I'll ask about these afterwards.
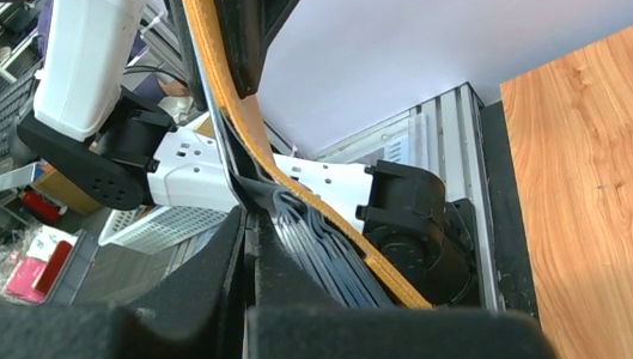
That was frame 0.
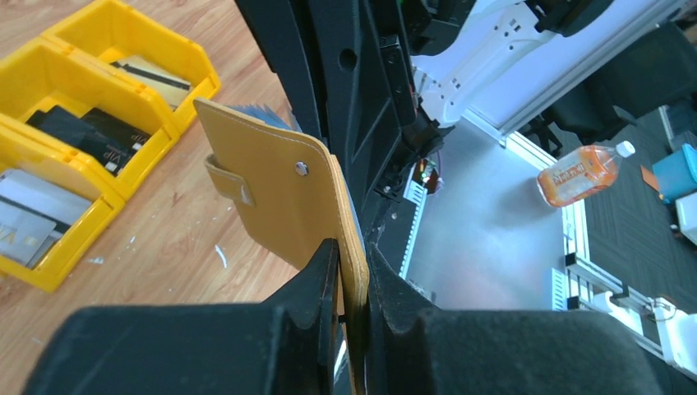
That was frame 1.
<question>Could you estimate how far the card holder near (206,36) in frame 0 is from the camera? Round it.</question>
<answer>About 14 cm.</answer>
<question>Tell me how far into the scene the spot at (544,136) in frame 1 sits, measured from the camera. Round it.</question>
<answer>About 251 cm.</answer>
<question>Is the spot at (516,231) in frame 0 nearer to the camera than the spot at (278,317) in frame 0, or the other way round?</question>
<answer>The spot at (278,317) in frame 0.</answer>
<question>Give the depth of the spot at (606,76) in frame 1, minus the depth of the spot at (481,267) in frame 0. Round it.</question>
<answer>167 cm.</answer>
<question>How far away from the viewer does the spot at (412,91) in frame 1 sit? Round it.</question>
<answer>About 19 cm.</answer>
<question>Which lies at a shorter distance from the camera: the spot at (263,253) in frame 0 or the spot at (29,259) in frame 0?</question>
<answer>The spot at (263,253) in frame 0.</answer>
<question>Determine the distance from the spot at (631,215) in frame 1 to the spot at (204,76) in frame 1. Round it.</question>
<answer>About 351 cm.</answer>
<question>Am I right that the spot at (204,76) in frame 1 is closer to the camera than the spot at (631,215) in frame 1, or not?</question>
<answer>Yes.</answer>
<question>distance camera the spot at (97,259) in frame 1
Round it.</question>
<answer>About 41 cm.</answer>
